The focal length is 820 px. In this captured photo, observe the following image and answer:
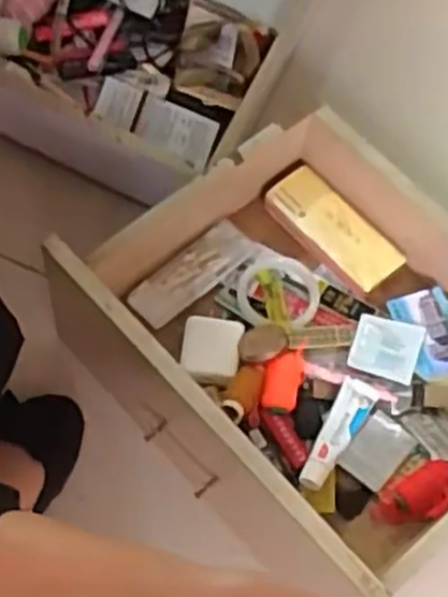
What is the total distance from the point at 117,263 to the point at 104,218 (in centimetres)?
15.1

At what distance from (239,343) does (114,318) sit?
0.454 feet

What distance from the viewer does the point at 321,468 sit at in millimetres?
690

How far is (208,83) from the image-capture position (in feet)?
2.924

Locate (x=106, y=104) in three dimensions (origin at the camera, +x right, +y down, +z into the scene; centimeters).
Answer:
(-12.0, -19.0, 86.7)

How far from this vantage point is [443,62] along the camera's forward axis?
3.723 feet

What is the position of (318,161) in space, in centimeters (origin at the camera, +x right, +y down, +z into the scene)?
(8.9, -12.7, 84.0)

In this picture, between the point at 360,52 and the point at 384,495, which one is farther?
the point at 360,52

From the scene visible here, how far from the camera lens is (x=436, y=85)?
1.148m

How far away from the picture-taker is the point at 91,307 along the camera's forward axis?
66.3cm

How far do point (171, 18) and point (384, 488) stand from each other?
0.539 metres

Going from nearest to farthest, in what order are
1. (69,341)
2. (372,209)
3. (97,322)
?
(97,322), (69,341), (372,209)

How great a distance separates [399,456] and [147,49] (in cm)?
49.0

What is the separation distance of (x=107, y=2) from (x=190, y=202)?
0.287m

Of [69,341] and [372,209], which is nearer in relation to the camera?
[69,341]

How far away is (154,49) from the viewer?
905mm

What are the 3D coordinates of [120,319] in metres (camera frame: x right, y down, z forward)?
(-0.082, 0.017, 0.649)

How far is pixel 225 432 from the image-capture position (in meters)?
0.602

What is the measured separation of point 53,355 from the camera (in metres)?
0.760

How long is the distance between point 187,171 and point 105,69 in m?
0.157

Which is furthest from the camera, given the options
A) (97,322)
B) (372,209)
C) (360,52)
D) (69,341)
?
(360,52)

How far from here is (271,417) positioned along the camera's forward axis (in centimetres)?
72.4

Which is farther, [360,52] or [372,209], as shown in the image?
[360,52]
